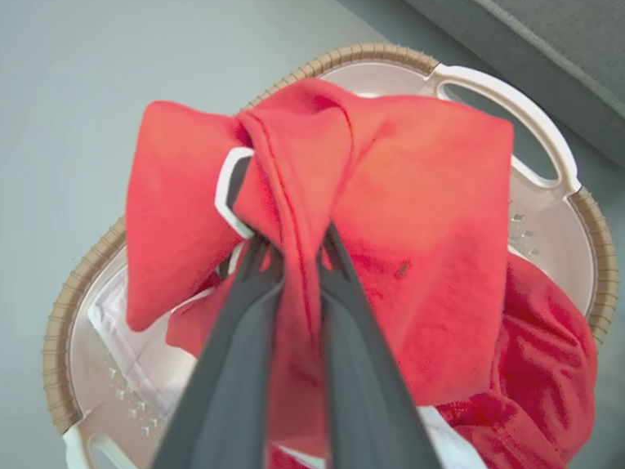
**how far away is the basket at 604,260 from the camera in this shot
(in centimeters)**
Roughly 24 cm.

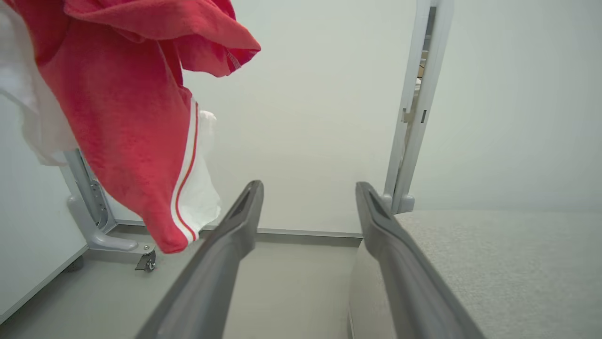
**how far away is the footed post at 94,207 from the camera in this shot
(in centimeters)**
Roughly 74 cm.

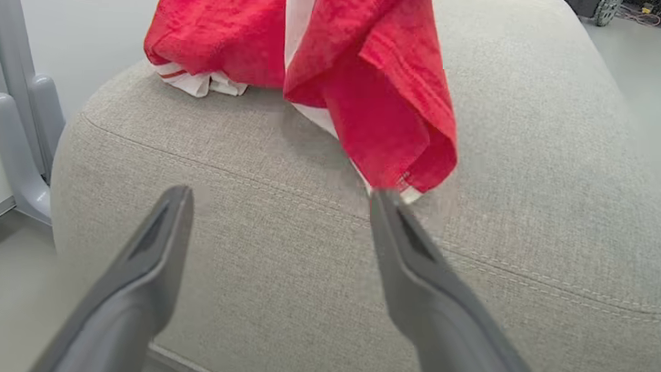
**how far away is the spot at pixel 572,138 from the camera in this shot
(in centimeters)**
Roughly 39 cm.

